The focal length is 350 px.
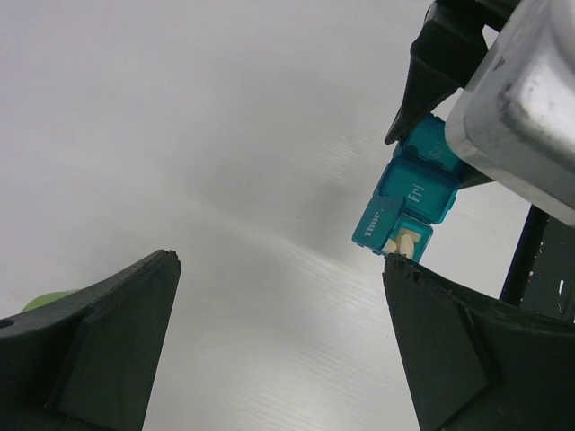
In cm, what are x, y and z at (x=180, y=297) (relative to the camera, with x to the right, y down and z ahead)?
(-9.7, 7.2, 31.6)

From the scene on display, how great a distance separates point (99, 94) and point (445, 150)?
32.1 cm

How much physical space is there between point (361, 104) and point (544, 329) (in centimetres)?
31.1

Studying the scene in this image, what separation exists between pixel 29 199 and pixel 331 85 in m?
0.307

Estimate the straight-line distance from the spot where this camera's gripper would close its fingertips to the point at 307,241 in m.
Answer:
0.178

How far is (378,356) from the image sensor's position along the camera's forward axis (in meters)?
0.313

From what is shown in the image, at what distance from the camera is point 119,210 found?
326 mm

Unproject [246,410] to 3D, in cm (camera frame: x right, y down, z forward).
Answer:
(-3.6, 16.8, 30.4)

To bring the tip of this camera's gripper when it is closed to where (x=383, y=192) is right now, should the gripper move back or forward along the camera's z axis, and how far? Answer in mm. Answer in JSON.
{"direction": "forward", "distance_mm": 47}

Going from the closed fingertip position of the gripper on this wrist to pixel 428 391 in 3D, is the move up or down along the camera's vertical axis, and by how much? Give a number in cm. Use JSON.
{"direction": "down", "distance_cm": 3.4}

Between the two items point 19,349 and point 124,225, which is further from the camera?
point 124,225

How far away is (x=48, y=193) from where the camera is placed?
327 millimetres

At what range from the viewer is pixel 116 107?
0.341 m

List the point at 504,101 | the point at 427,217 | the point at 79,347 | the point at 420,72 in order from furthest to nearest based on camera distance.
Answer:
the point at 427,217, the point at 420,72, the point at 79,347, the point at 504,101

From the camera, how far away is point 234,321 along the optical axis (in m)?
0.314

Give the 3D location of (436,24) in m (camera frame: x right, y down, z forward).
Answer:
(0.043, -0.057, 0.102)

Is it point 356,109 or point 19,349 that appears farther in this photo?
point 356,109

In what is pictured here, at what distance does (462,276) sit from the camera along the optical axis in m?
0.326

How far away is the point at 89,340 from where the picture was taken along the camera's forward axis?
8.3 cm

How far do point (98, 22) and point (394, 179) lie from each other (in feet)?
1.135

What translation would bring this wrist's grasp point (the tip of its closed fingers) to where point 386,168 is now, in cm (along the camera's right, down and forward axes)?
(5.9, -4.6, 5.0)

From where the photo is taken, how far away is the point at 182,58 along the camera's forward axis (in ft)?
1.147

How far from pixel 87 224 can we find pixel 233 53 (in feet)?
0.710

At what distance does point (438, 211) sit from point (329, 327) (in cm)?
16.8

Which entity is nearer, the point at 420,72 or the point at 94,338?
the point at 94,338

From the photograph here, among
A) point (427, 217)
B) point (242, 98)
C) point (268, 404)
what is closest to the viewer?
point (427, 217)

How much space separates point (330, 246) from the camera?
32.6 centimetres
